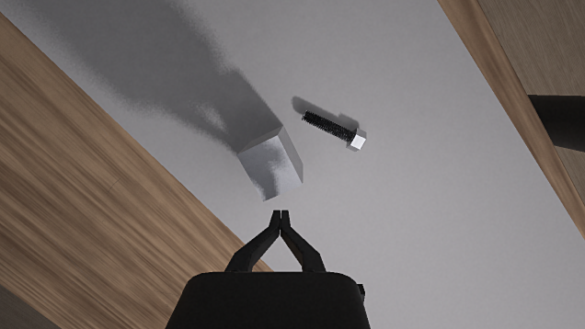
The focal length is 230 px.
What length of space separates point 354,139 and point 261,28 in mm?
108

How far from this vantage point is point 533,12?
83.1 cm

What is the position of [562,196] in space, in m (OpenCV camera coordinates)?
(0.233, 0.027, 0.202)

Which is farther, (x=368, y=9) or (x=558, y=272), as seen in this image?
(x=558, y=272)

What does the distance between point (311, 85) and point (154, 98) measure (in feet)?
0.426

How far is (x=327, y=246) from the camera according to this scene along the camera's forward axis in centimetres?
22.8

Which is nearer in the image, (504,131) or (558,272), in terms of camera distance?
(504,131)

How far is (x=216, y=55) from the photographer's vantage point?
7.11 inches

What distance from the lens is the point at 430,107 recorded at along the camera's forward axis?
0.184m

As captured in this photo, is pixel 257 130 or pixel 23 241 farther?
pixel 23 241

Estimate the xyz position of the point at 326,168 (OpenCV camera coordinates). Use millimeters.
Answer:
(29, 3, 204)

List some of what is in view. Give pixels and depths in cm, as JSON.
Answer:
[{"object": "bolt", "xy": [351, 137], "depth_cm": 18.3}, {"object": "block", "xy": [272, 164], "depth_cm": 15.7}]

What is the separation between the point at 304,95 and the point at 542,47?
119.8cm

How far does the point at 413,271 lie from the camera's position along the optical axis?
9.14 inches

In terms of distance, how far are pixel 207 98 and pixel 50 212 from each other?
0.205 meters

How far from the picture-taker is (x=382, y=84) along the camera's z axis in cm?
18.1

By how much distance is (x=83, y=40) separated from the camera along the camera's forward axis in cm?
18.2

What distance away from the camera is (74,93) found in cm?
19.6
